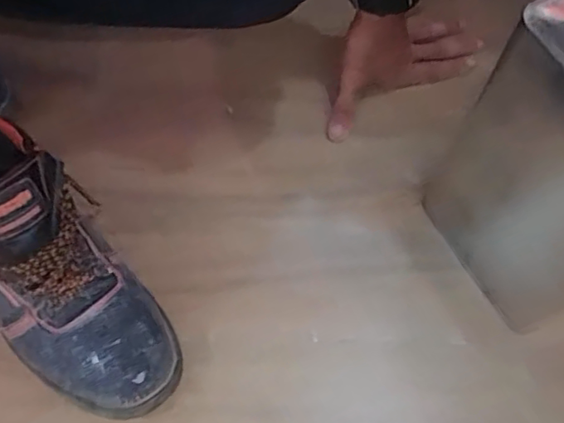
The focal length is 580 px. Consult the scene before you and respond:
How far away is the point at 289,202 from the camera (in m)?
0.561

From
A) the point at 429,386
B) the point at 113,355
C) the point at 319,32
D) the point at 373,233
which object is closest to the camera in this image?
the point at 113,355

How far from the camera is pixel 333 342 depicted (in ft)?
1.617

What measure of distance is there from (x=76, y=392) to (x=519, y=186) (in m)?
0.381

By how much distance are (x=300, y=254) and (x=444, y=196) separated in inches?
6.27

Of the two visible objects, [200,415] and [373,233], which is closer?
[200,415]

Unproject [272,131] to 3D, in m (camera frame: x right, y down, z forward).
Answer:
(-0.010, -0.081, 0.599)

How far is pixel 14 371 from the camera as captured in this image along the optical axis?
0.477 metres

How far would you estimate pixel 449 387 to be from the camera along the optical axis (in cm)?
47.4

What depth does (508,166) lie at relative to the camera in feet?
1.529

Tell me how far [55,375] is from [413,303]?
0.982ft

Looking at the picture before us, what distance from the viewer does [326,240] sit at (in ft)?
1.763

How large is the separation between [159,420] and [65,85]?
1.105 ft

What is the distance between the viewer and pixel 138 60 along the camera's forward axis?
61.1cm

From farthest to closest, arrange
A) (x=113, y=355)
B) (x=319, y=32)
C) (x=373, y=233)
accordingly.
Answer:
(x=319, y=32) > (x=373, y=233) > (x=113, y=355)

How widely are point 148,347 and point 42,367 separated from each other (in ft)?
0.283

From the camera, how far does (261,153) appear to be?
23.14 inches

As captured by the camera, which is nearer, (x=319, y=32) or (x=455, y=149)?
(x=455, y=149)

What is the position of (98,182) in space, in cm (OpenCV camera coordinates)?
(-17.2, -2.6, 54.8)

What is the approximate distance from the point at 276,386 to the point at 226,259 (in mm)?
123

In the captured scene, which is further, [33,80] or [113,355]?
[33,80]

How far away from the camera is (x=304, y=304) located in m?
0.506

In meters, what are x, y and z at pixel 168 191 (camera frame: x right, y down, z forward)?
(-0.108, -0.019, 0.554)
